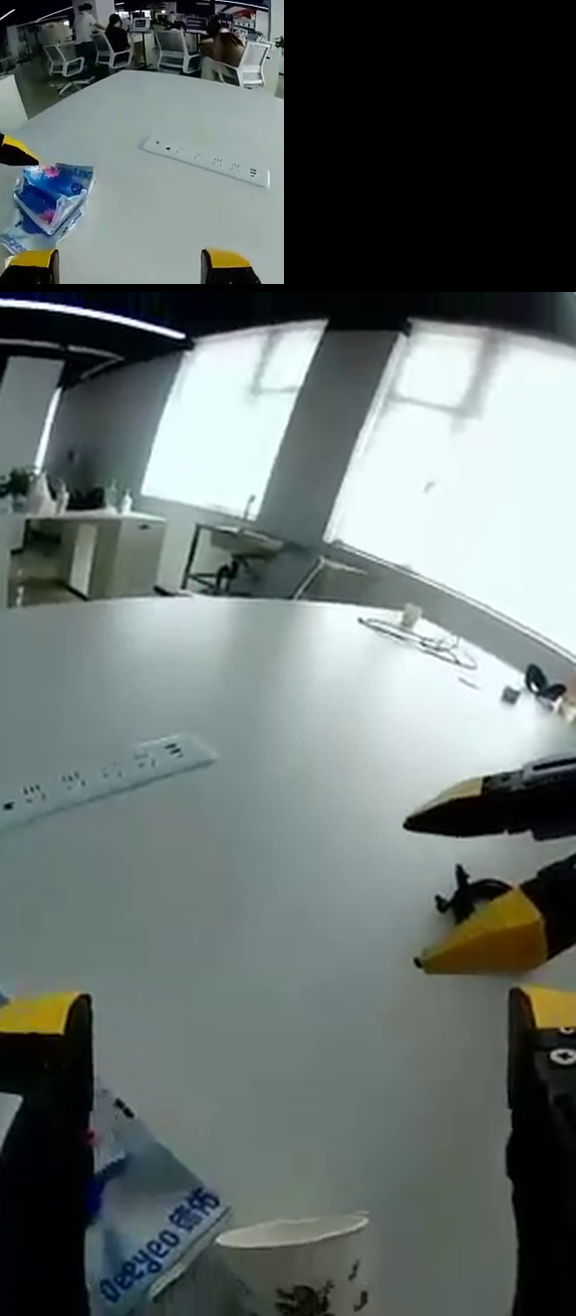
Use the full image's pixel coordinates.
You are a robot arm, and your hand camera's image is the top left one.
I'd like the distance from the camera to the power strip at pixel <204, 159>. Reply in plain English.
I'd estimate 41.2cm.
Along the optical axis, what's the offset from the point at <191, 95> to the point at <9, 15>? Reply in plain English.
295.3cm, approximately.
What margin of depth does the point at <245, 13> have over the blue packet at pixel <54, 195>? Reply in plain English.
The point at <245, 13> is 387.9cm farther back.
